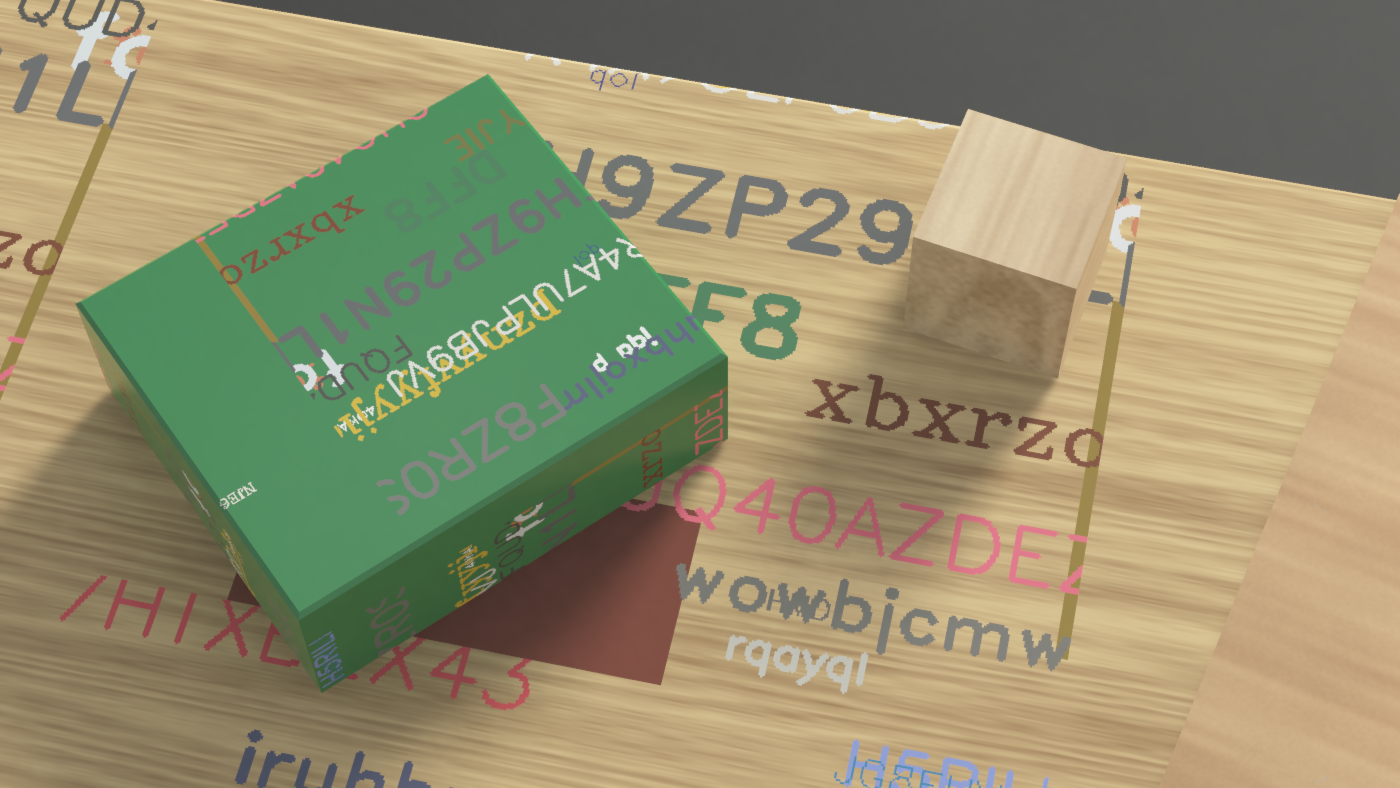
Not the length, the width: how wide is the box seen at 408,376? -> 8.4 cm
How much is the width of the block seen at 1012,242? -> 3.2 cm
